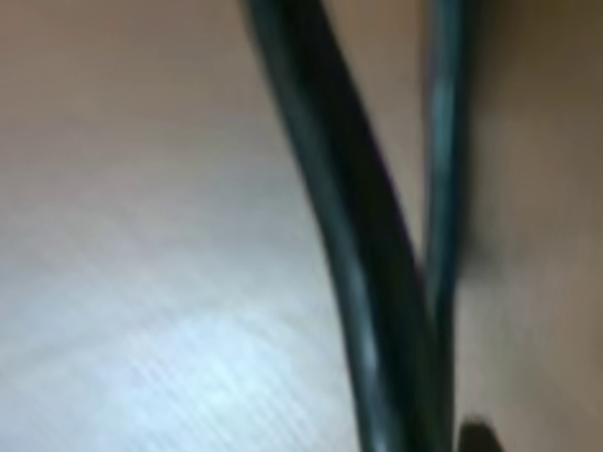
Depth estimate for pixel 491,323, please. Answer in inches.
The depth is 5.2 inches.
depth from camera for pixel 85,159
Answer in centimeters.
The camera is 12.2 centimeters from pixel 85,159.
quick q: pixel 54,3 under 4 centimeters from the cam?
nope
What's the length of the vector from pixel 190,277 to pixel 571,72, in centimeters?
Estimated: 6.4 centimeters.
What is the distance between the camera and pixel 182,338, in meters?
0.139 meters from the camera.
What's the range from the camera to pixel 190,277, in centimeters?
It's about 13.2 centimeters away.
